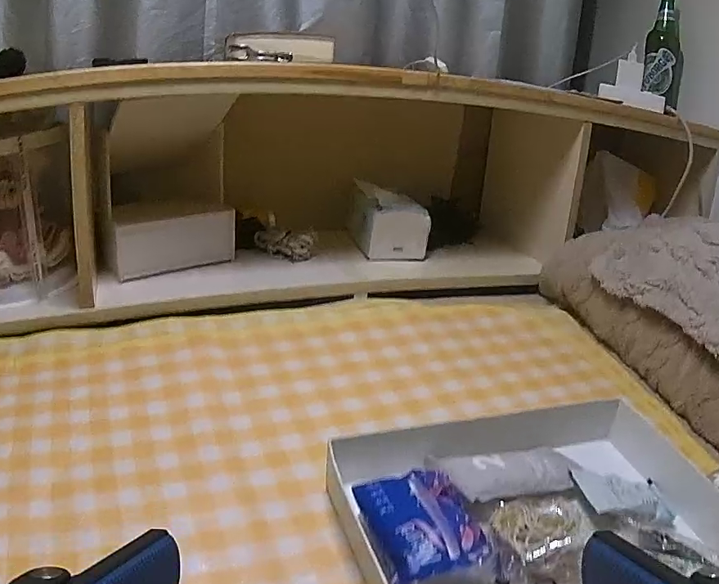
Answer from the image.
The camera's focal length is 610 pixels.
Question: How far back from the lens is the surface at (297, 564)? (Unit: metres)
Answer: roughly 0.416 metres

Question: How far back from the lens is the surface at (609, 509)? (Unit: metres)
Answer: roughly 0.452 metres

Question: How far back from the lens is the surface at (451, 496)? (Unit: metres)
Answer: roughly 0.431 metres

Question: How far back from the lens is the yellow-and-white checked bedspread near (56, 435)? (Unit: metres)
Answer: roughly 0.501 metres

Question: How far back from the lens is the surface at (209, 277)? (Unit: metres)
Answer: roughly 0.790 metres

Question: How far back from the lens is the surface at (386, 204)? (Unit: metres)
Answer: roughly 0.879 metres

